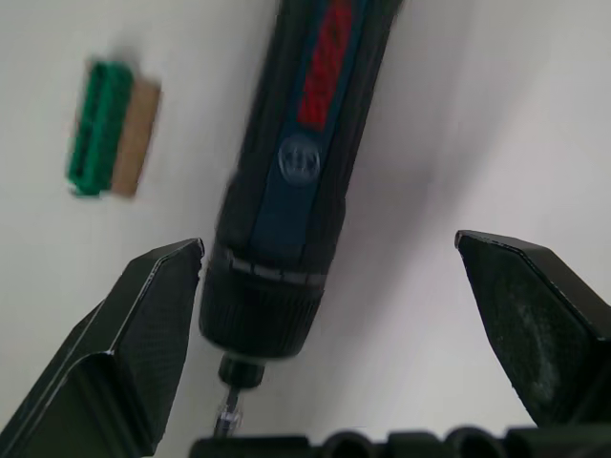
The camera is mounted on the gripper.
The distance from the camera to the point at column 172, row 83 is 5.0 inches.
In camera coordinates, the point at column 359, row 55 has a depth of 4.0 inches.
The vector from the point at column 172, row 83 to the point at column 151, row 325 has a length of 3.6 inches.
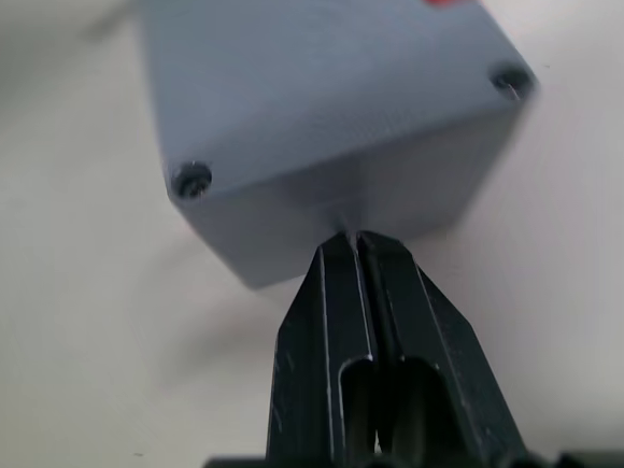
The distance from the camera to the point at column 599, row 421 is 3.8 inches.
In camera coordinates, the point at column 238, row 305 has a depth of 4.5 inches.
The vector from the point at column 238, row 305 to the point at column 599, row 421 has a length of 3.6 inches.
